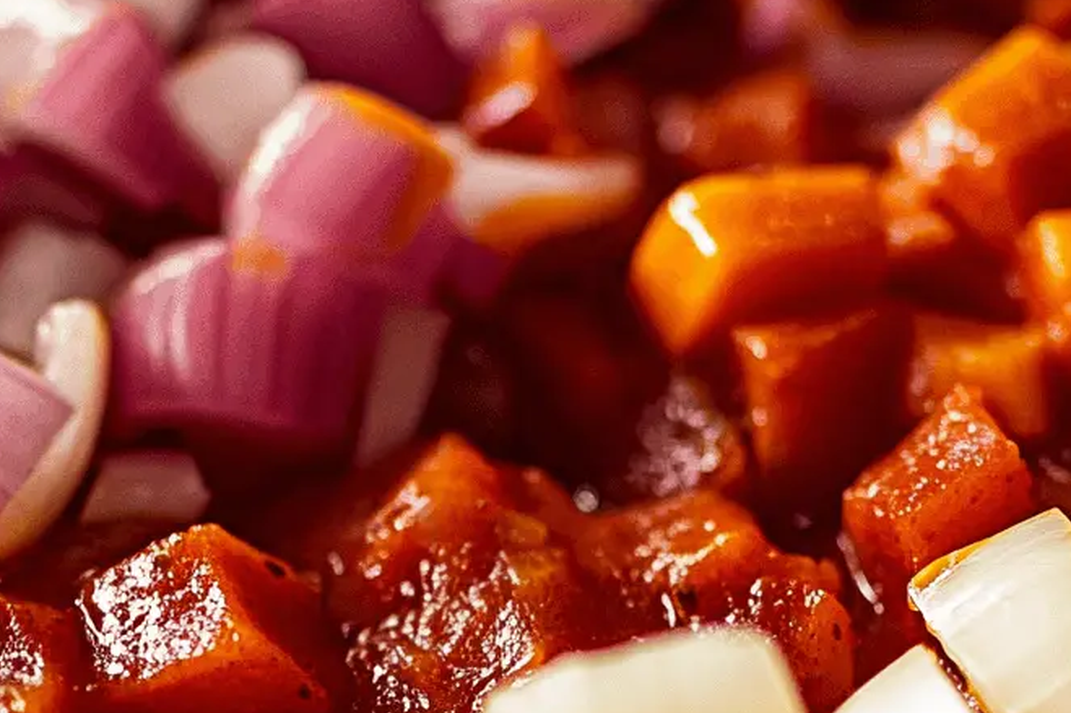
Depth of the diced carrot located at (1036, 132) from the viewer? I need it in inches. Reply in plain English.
Along the camera's viewing axis, the diced carrot located at (1036, 132) is 7.2 in out.

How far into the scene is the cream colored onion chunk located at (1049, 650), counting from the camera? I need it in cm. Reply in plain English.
The camera sees the cream colored onion chunk located at (1049, 650) at a depth of 15.7 cm.

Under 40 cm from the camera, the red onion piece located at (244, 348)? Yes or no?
Yes

